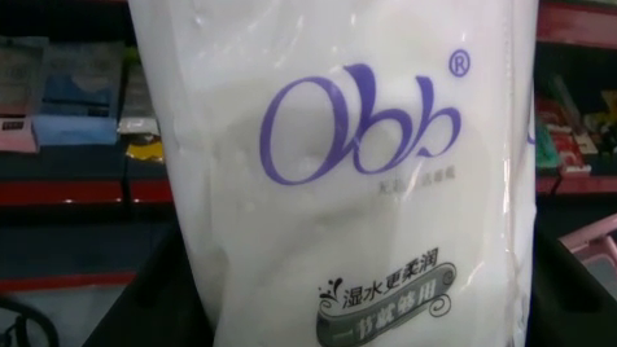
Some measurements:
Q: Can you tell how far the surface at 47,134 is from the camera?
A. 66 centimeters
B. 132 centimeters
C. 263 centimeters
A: A. 66 centimeters
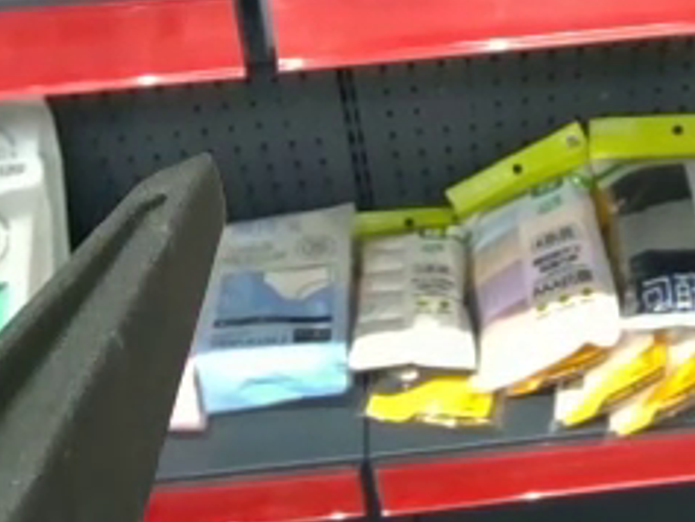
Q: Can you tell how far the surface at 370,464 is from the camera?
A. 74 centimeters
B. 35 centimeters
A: A. 74 centimeters
